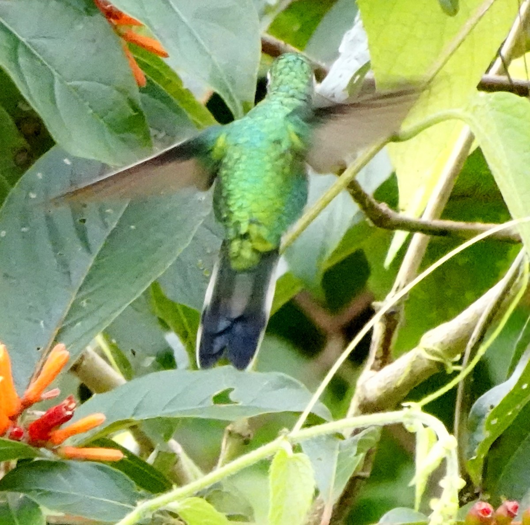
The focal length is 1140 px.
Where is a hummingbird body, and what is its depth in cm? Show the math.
Location: (255, 191)
Edge pixels: (197, 360), (311, 69)
Span in the image = sqrt((311 - 197)^2 + (360 - 69)^2) = 313 px
True span: about 9.1 cm
Distance from the camera = focal length * true span / span in the image = 1140 * 9.1 / 313 = 33.1 cm
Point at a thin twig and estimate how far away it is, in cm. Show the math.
Location: (421, 225)
Edge pixels: (354, 199), (519, 241)
Span in the image = sqrt((519 - 354)^2 + (241 - 199)^2) = 170 px
True span: about 4.6 cm
Distance from the camera = focal length * true span / span in the image = 1140 * 4.6 / 170 = 30.8 cm
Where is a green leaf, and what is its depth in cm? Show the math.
Location: (198, 396)
Edge pixels: (77, 411), (305, 389)
Span in the image = sqrt((305 - 77)^2 + (411 - 389)^2) = 229 px
True span: about 5.7 cm
Distance from the camera = focal length * true span / span in the image = 1140 * 5.7 / 229 = 28.4 cm
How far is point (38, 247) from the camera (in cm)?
29.4
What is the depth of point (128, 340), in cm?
33.3
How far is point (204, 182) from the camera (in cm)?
33.7
